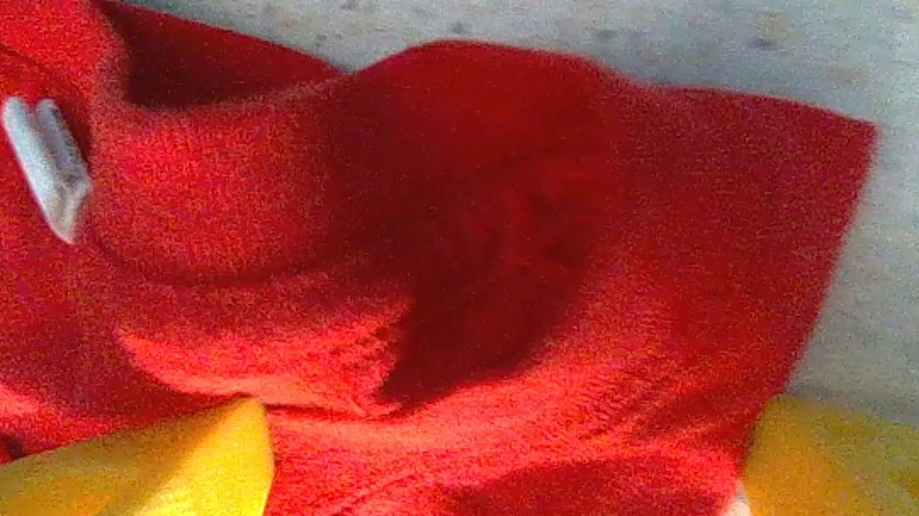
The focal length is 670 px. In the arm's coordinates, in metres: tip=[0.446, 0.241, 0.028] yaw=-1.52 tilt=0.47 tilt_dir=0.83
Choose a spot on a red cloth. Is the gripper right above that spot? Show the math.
Red cloth: at (508, 262)
Where the gripper would land: (503, 430)
Offset right in the picture ≈ 0.000 m
Offset up in the picture ≈ 0.023 m
Picture right, in the arm's axes = (cos(yaw), sin(yaw)) = (cos(-1.52), sin(-1.52)) = (0.051, -0.999)
Picture up, in the arm's axes = (-sin(yaw), cos(yaw)) = (0.999, 0.051)
Move = offset right · picture right + offset up · picture up = 0.000 · (0.051, -0.999) + 0.023 · (0.999, 0.051) = (0.023, 0.001) m
Goal = tip + move = (0.446, 0.241) + (0.023, 0.001) = (0.469, 0.242) m
Length of the move = √(0.023² + 0.001²) = 0.023 m
Lined up (within 0.02 m)? 0.023 ≥ 0.02, so no
